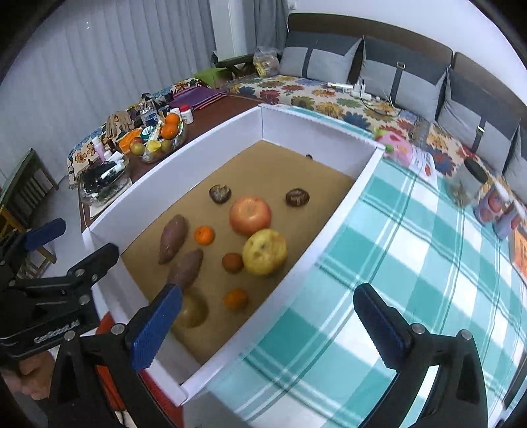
[request] Is the arm less likely to bump nearby things while moving the mandarin at pixel (204, 234) than while moving the yellow pear-like fruit at pixel (263, 252)?
[reply] yes
[request] Placing ten identical items end to end, which would make the shorter row: ten of the mandarin at pixel (204, 234) or the yellow pear-like fruit at pixel (263, 252)?
[reply] the mandarin
